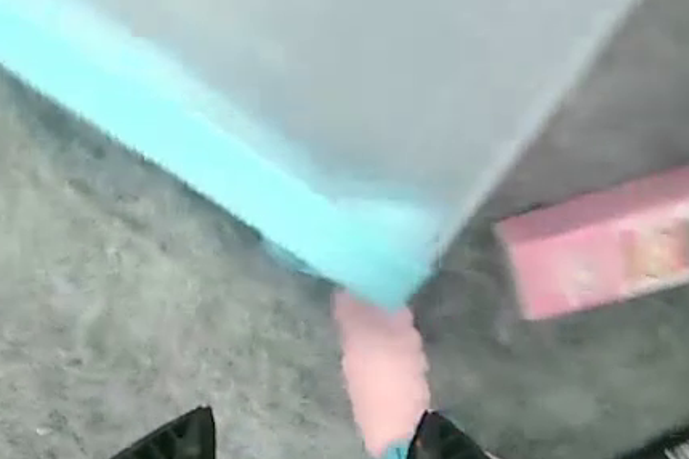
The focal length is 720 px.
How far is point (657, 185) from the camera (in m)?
0.138
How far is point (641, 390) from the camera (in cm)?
16.3
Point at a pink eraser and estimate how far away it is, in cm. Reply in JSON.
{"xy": [688, 223], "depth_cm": 13.0}
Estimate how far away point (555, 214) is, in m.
0.141
